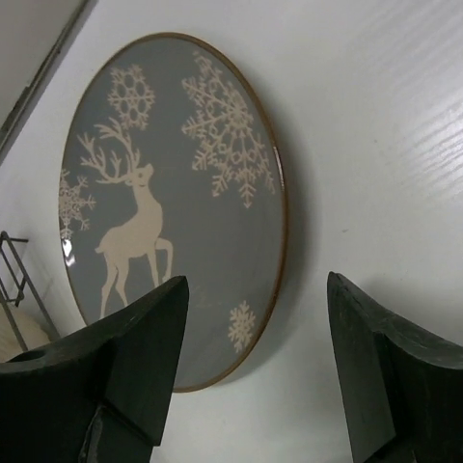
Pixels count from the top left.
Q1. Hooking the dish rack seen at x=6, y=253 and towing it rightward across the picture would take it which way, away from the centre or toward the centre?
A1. toward the centre

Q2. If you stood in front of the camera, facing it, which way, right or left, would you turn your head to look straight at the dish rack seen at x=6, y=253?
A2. right

